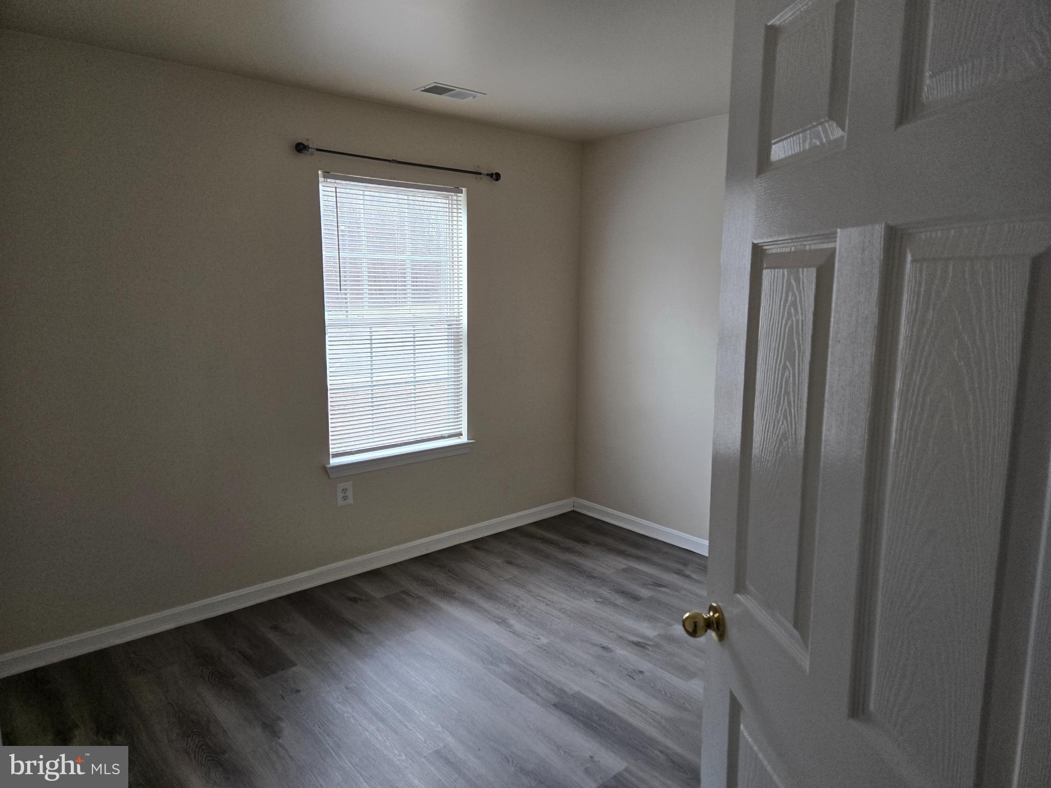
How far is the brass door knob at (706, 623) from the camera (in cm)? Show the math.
Edge pixels: (681, 621), (725, 621)
Physical size: about 7.9 cm
Size in the image = 725 - 681 = 44 px
Focal length: about 700 px
Distance = focal length * physical size / size in the image = 700 * 7.9 / 44 = 125.7 cm
